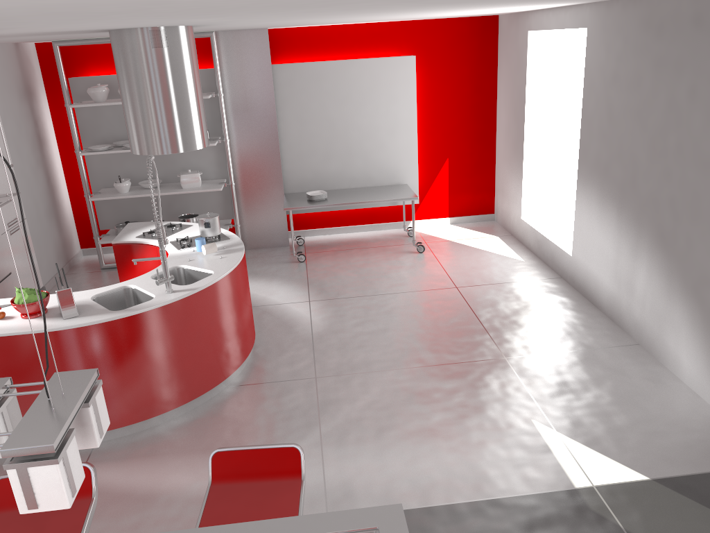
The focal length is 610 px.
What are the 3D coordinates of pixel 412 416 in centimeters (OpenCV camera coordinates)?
(39, 102, 419)

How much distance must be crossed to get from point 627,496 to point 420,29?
5.87 m

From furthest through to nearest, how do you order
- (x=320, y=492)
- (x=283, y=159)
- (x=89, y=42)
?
(x=283, y=159)
(x=89, y=42)
(x=320, y=492)

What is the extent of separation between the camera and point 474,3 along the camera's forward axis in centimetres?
407

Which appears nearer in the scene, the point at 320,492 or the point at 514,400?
the point at 320,492

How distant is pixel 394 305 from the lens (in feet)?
19.5

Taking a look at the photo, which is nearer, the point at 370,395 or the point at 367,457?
the point at 367,457

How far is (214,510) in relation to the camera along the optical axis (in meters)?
2.40

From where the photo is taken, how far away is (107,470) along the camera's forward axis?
383 centimetres

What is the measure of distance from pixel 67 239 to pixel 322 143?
334 centimetres

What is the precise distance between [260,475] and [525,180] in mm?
5563

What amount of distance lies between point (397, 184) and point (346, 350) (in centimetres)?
316

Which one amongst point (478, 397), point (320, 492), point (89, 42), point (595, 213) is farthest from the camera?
point (89, 42)

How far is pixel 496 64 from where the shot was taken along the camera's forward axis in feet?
25.3

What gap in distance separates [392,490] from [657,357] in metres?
2.47

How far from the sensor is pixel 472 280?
643 centimetres

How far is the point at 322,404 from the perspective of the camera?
4393 mm

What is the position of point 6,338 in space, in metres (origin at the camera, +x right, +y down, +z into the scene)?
(-2.12, 0.44, 3.75)

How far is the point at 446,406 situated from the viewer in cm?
428

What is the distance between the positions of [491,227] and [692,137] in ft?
13.4

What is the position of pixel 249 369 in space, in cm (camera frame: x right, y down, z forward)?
(-85, 82, 493)

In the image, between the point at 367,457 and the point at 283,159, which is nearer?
the point at 367,457

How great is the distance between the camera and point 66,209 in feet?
25.0
